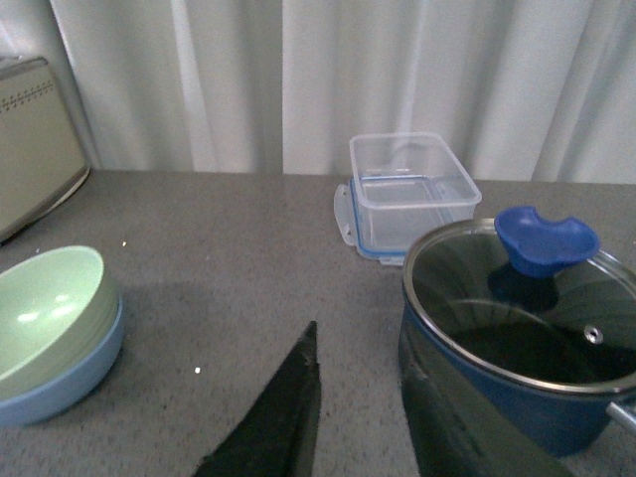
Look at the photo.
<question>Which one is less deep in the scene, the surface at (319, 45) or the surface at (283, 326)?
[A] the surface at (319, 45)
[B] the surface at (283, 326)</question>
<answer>[B] the surface at (283, 326)</answer>
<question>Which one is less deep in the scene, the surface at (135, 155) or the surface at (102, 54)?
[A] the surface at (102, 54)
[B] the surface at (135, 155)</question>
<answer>[A] the surface at (102, 54)</answer>
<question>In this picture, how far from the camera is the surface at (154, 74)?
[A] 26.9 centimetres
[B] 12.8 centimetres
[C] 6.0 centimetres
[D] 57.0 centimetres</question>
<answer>[D] 57.0 centimetres</answer>
